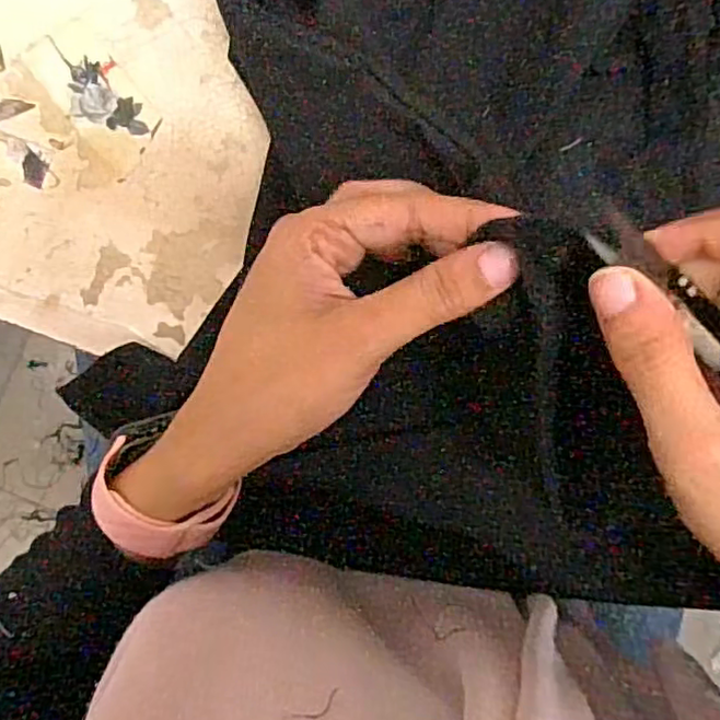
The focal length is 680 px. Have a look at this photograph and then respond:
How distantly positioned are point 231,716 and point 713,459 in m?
0.151

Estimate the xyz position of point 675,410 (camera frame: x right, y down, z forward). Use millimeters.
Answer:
(87, 13, 210)

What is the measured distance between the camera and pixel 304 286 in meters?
0.231

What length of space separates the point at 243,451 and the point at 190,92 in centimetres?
24.6

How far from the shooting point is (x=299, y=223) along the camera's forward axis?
23.3cm

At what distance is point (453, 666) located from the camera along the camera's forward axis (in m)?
0.243

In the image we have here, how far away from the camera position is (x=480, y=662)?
251mm

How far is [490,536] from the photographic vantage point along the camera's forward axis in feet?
1.110

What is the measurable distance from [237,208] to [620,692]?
0.290m

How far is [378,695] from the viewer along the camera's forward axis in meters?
0.215

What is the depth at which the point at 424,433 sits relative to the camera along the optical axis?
1.146 feet

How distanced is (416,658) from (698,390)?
0.409 feet

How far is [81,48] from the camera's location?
378 millimetres

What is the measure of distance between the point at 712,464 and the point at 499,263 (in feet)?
0.273

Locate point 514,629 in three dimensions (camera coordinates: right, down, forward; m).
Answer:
(0.057, 0.103, 0.284)

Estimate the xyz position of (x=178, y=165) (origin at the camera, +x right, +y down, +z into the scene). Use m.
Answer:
(-0.107, -0.114, 0.379)

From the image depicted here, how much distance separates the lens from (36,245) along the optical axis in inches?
14.62
